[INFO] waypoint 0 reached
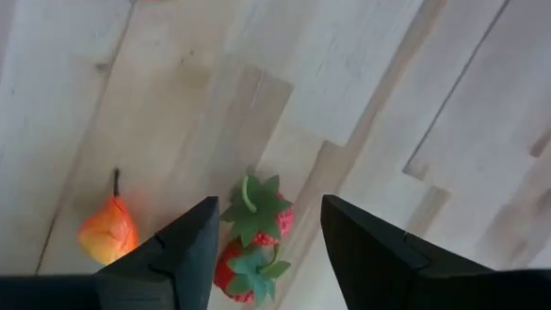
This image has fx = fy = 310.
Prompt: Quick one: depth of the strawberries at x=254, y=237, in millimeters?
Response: 166 mm

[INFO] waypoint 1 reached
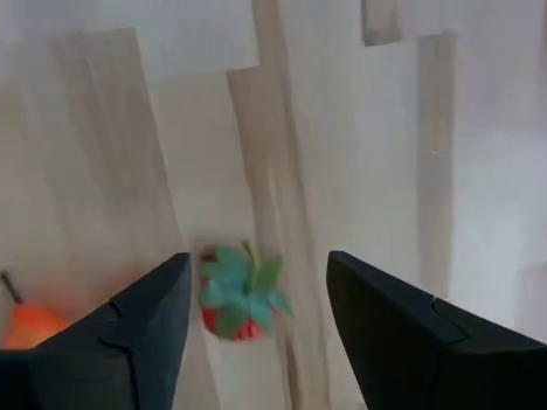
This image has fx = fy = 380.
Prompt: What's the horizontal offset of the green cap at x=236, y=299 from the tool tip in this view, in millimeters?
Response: left 9 mm

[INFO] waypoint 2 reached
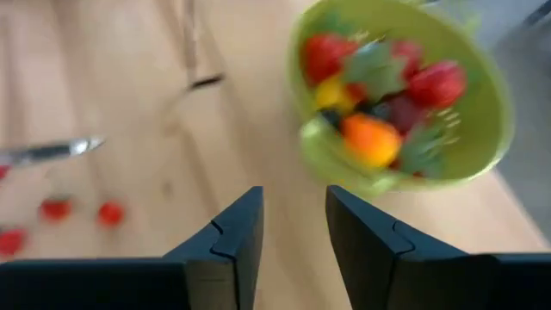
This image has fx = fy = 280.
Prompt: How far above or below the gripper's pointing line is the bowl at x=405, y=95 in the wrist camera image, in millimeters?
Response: up 27 mm

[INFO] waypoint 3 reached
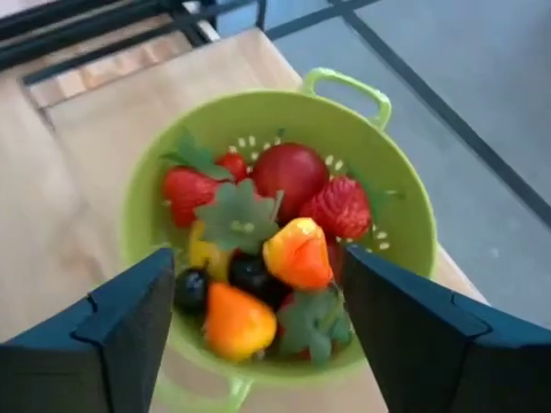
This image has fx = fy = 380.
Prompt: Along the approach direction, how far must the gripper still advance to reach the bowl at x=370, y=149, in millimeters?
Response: 106 mm

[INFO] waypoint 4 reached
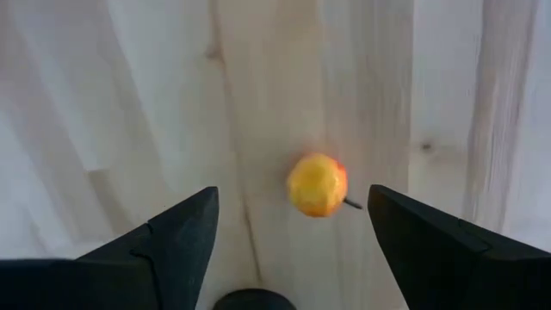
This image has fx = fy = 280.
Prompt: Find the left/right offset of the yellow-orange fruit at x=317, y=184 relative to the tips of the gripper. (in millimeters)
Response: right 11 mm

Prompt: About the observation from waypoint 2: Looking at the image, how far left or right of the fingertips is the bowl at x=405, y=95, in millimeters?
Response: right 77 mm

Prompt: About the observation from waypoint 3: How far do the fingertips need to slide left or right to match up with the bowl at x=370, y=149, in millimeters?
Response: right 65 mm

